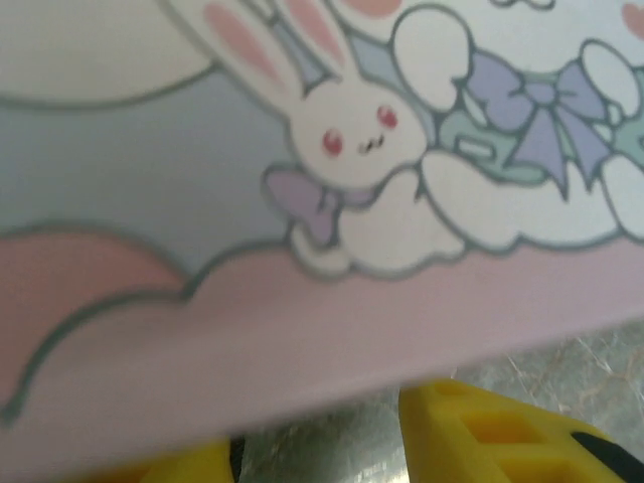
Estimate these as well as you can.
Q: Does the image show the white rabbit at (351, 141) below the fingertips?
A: no
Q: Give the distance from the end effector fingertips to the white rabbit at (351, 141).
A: 7.2 cm
